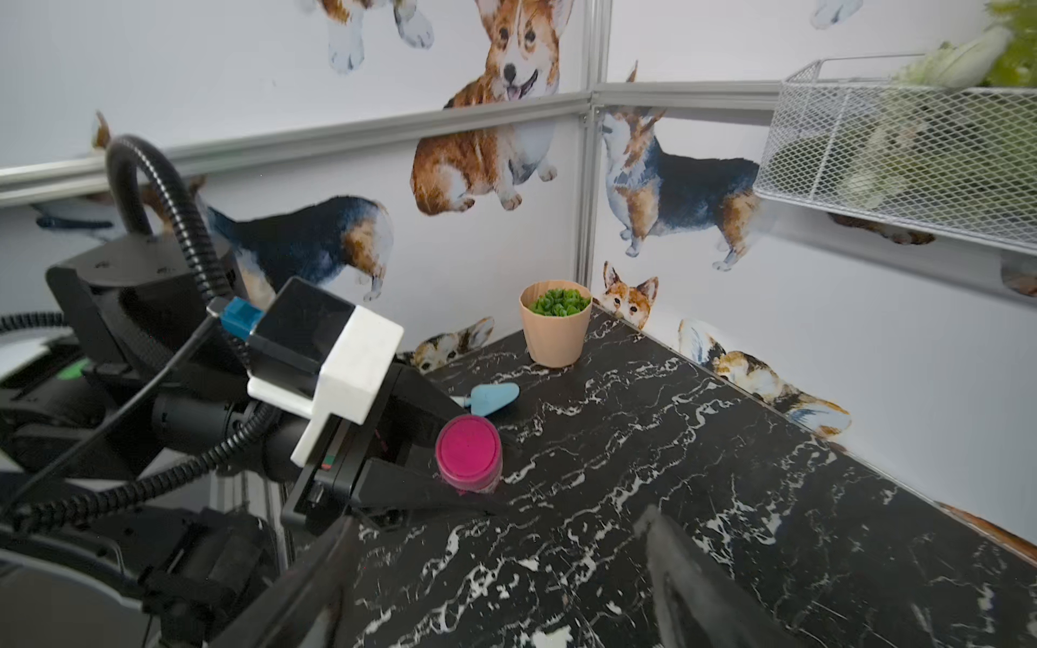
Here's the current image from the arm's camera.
To pick up the pink jar, how wide is it across? (in inches) Leave out the unit.
Answer: 1.3
Compute the depth of the pink jar in camera coordinates. (in inches) Leave out the unit.
Answer: 6.9
